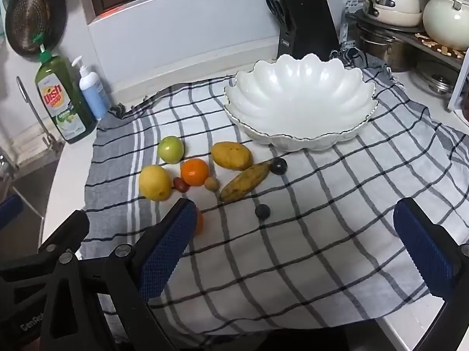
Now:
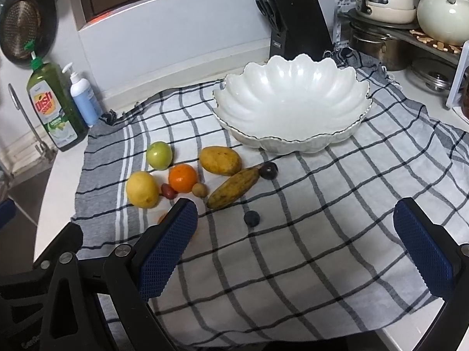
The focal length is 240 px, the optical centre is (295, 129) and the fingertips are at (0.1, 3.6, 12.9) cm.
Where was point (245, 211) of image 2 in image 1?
[256, 205]
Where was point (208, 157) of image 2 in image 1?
[220, 152]
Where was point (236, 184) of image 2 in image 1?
[247, 179]
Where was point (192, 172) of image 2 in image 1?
[204, 166]
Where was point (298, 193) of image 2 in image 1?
[306, 188]
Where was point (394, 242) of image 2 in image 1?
[396, 236]
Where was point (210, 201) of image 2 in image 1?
[222, 195]
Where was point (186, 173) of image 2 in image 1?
[199, 167]
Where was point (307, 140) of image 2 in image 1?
[317, 138]
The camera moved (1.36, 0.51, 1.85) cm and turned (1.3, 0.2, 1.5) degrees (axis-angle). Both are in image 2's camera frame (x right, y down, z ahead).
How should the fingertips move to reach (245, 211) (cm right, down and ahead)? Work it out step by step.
In image 1: (256, 205)
Lens distortion: too large to triangulate
Depth ≈ 31.2 cm
Right of the camera ≈ -6.9 cm
Down from the camera ≈ 11.3 cm
From the fingertips = (right, down, depth) - fingertips = (-6.9, 11.3, 31.2) - (0.1, 3.6, 12.9) = (-7.0, 7.7, 18.3) cm
Between the fingers? no
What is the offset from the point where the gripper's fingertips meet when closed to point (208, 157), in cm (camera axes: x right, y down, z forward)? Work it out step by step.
In image 1: (220, 152)
Lens distortion: too large to triangulate
Depth ≈ 34.7 cm
Right of the camera ≈ -13.2 cm
Down from the camera ≈ 4.2 cm
From the fingertips = (right, down, depth) - fingertips = (-13.2, 4.2, 34.7) - (0.1, 3.6, 12.9) = (-13.3, 0.6, 21.8) cm
Between the fingers? no
